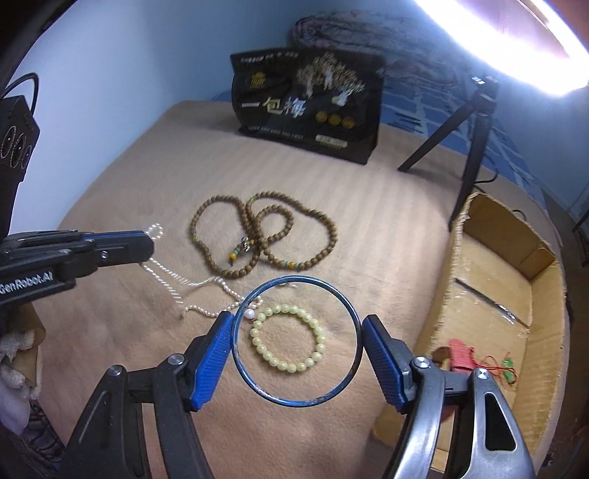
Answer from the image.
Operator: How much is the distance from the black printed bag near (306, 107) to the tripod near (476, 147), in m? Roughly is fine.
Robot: 0.24 m
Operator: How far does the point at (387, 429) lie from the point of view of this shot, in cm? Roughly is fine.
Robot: 11 cm
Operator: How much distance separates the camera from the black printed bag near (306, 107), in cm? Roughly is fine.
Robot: 28 cm
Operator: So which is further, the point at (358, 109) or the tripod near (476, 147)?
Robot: the point at (358, 109)
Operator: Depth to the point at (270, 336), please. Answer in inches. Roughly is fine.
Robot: 7 in
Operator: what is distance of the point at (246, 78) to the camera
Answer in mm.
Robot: 268 mm
